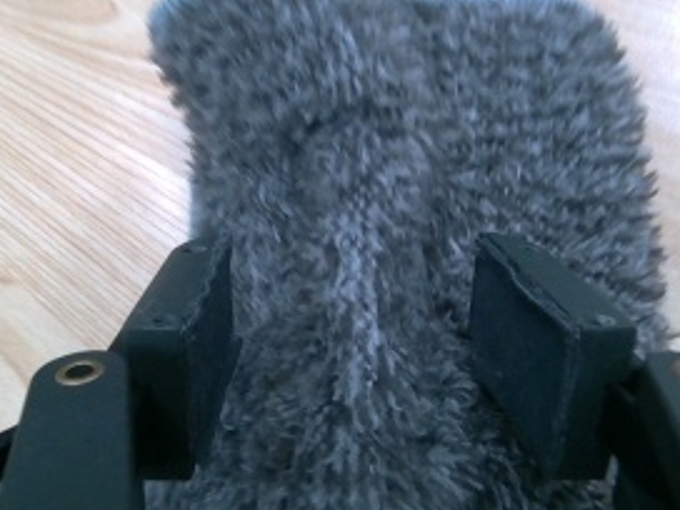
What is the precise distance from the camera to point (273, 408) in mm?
95

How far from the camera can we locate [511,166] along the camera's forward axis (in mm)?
118

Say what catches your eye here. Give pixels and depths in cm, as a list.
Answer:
- fuzzy grey cloth (406,131): 11.6 cm

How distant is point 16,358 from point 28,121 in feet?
0.27

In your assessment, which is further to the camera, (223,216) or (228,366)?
(223,216)

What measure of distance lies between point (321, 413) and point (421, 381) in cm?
1.8

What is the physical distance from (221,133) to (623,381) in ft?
0.29

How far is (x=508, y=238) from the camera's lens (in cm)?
9.3

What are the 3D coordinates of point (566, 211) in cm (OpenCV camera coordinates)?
(4.5, -0.9, 11.2)

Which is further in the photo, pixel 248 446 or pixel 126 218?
pixel 126 218

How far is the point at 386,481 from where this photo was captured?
0.09 metres

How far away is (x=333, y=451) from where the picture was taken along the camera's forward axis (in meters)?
0.09

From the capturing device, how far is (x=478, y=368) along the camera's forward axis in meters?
0.10

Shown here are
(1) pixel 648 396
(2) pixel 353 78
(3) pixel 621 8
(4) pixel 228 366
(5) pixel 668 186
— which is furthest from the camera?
(3) pixel 621 8

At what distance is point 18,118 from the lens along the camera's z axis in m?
0.18

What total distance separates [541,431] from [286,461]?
0.133 ft

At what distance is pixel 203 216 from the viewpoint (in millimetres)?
123

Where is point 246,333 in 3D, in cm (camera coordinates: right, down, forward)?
(-1.8, 1.5, 10.4)
